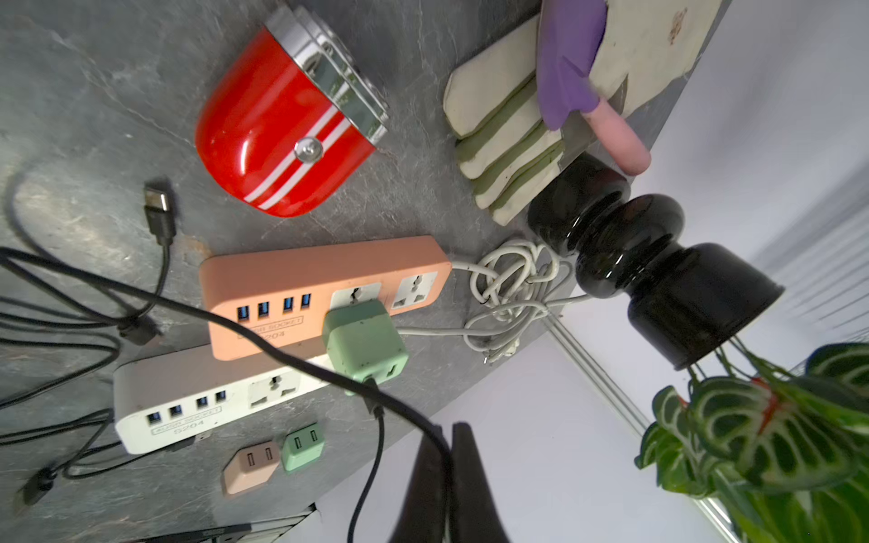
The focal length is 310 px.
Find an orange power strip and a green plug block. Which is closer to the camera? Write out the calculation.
Orange power strip: pixel (276, 291), depth ~ 16.1 cm
Green plug block: pixel (303, 444), depth ~ 34.9 cm
Comparison: 16.1 < 34.9
Closer to the camera: orange power strip
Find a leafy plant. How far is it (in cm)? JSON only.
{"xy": [765, 444], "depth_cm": 14.5}
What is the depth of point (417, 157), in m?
0.191
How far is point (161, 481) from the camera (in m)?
0.271
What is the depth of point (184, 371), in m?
0.182
